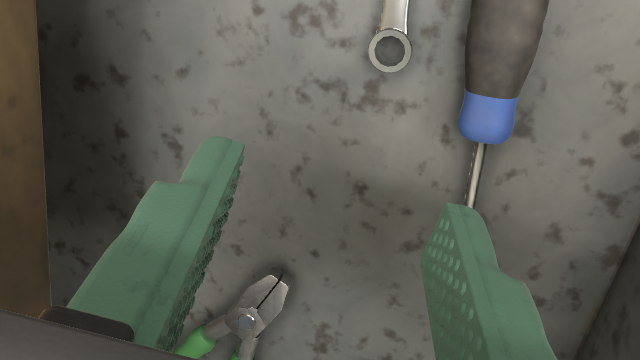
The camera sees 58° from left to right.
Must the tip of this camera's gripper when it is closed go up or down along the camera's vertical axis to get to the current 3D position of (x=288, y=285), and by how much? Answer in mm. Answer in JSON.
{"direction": "down", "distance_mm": 56}

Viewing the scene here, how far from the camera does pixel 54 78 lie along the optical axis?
0.33 m

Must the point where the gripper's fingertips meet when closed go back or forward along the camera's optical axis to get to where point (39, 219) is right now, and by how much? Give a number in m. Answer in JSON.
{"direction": "forward", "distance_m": 0.063}

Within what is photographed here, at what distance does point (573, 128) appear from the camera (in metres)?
0.28

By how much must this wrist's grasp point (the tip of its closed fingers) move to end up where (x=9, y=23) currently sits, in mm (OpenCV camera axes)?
(-99, -54, 23)

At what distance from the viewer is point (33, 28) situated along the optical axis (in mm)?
187

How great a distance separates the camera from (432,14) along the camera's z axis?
0.902 ft

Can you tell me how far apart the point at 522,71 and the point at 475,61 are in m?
0.02

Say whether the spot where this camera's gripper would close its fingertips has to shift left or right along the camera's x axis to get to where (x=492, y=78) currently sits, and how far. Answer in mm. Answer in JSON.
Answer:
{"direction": "right", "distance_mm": 72}

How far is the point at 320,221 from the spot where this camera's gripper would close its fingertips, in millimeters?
181

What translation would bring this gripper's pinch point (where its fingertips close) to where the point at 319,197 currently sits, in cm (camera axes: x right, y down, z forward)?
(-0.5, 0.4, 17.4)

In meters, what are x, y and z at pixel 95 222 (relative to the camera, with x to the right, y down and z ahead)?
(-0.143, 0.027, 0.366)

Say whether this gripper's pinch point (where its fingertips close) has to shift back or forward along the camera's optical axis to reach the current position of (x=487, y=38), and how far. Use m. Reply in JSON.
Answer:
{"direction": "forward", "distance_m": 0.095}

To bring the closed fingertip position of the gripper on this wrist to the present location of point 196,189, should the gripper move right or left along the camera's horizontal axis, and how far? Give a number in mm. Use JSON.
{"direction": "left", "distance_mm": 30}

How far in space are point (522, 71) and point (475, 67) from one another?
0.066 feet

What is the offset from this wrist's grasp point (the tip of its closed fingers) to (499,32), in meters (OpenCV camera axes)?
(0.072, -0.069, 0.092)

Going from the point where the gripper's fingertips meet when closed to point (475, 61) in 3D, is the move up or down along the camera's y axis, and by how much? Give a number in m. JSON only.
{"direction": "up", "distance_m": 0.059}

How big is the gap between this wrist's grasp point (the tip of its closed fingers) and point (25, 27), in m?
0.12

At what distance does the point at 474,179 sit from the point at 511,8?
0.09 meters

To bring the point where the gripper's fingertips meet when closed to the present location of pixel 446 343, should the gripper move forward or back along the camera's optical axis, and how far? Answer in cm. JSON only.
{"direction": "back", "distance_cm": 3.2}
